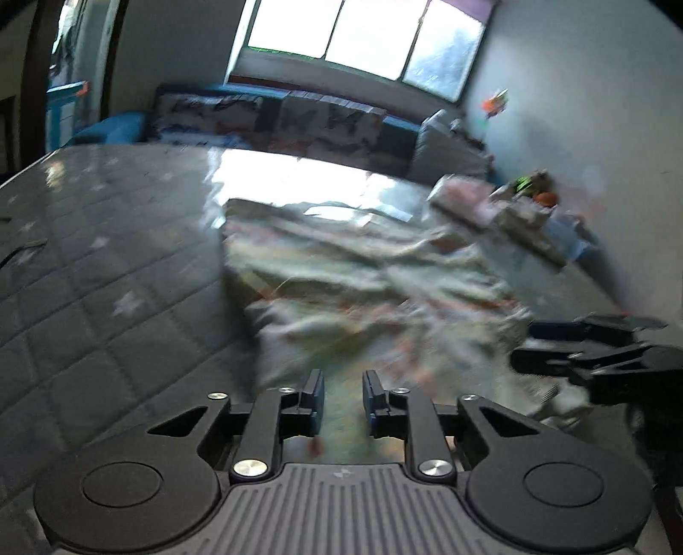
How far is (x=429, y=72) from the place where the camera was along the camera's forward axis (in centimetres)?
228.3

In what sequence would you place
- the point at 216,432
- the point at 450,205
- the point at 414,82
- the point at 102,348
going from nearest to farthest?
the point at 216,432 → the point at 102,348 → the point at 450,205 → the point at 414,82

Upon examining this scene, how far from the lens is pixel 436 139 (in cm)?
182.4

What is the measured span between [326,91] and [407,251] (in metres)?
2.117

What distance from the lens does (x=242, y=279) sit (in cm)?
23.0

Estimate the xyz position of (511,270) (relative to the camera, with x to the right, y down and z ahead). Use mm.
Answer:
(264, -49, 449)

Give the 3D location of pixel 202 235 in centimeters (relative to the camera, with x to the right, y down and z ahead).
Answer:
(-13.9, -6.6, 29.0)

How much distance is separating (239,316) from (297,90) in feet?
7.030

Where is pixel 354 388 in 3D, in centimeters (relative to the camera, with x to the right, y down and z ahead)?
(0.7, 5.1, 18.2)

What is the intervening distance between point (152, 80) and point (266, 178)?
1.740 metres

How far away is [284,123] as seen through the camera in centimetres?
156.5

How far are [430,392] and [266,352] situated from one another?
0.104m

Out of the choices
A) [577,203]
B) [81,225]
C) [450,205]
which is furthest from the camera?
[577,203]

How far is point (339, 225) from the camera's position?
38.1 centimetres

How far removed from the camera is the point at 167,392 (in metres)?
0.158

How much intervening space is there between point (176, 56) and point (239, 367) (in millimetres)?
2037

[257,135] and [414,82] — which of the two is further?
[414,82]

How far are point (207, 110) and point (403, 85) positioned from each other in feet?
5.820

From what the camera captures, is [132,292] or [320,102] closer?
[132,292]

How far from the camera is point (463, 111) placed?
247.8 cm

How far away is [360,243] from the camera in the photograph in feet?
1.175

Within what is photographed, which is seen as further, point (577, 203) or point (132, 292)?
point (577, 203)

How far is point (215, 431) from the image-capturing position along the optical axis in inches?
2.95
